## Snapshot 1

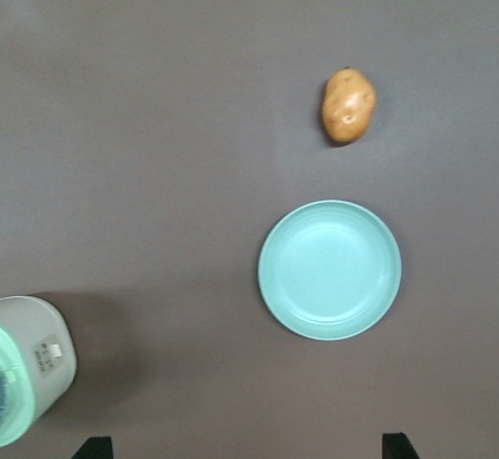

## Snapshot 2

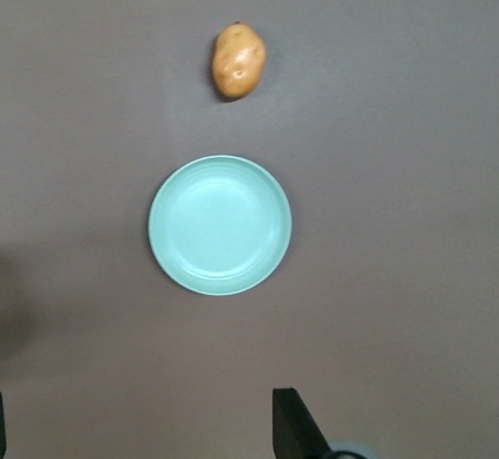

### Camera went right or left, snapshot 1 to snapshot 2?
Right

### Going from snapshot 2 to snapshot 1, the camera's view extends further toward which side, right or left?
Left

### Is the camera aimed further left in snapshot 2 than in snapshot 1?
No

